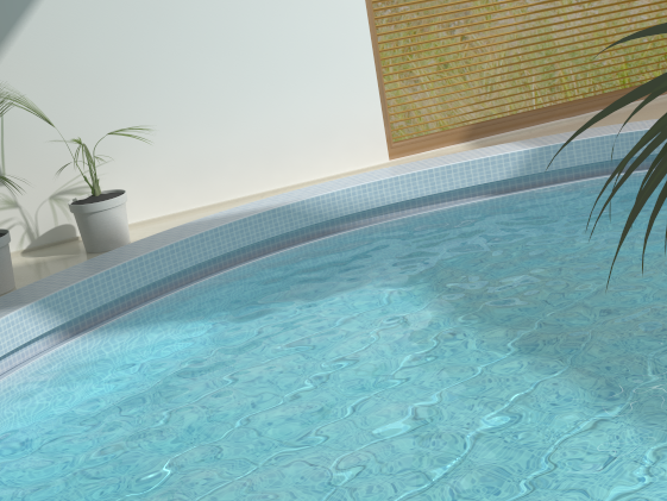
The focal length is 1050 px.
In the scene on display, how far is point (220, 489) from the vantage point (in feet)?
14.3

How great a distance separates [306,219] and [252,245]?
439 mm

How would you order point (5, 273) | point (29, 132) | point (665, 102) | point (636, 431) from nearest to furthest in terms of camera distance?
point (636, 431)
point (5, 273)
point (29, 132)
point (665, 102)

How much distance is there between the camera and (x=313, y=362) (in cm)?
553

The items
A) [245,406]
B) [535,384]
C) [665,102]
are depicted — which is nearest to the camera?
[535,384]

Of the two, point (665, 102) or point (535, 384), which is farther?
point (665, 102)

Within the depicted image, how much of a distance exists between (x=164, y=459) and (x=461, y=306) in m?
2.03

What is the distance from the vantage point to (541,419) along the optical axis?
14.7 ft

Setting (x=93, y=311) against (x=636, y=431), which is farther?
(x=93, y=311)

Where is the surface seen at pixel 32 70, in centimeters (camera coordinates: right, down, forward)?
(-217, -130, 761)

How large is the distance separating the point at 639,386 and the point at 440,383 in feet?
3.01

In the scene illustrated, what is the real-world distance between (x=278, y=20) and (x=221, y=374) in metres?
3.57

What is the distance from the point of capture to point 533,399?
4.68m

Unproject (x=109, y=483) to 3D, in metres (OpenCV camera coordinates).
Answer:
(-0.96, 1.00, 4.58)

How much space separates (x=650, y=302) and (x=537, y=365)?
3.03ft

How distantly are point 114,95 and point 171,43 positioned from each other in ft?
1.91

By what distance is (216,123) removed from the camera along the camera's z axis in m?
8.17

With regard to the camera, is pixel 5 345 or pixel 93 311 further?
pixel 93 311

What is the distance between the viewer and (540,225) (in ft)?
23.8

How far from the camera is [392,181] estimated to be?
795cm

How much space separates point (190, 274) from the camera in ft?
24.0

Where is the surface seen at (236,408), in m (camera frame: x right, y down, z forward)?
(-0.47, 0.76, 5.12)

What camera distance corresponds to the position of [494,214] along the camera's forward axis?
772cm
